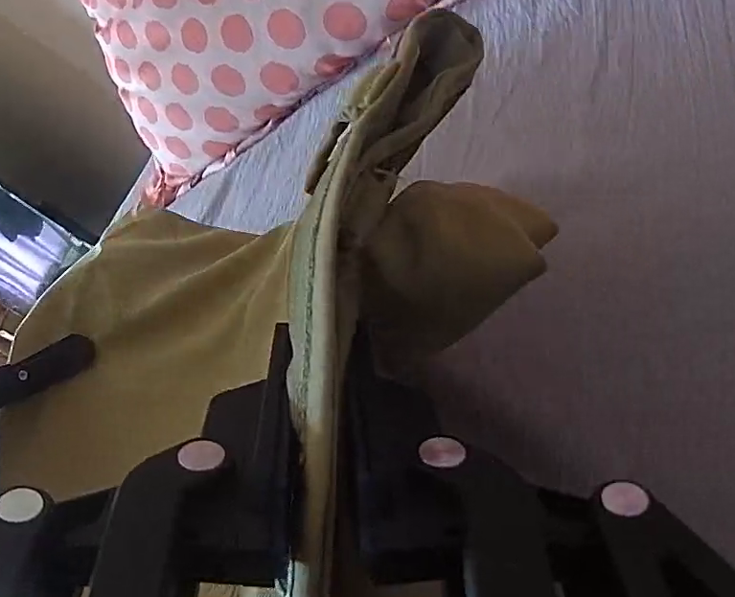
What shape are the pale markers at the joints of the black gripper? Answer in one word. Round
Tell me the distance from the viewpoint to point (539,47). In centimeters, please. about 23.8 centimetres
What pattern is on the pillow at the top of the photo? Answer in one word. Dots
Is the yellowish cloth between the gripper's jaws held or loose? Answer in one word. Held
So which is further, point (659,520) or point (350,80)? point (350,80)
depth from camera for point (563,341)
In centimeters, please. about 17.1 centimetres
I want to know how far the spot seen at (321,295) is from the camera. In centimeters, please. about 10.6 centimetres
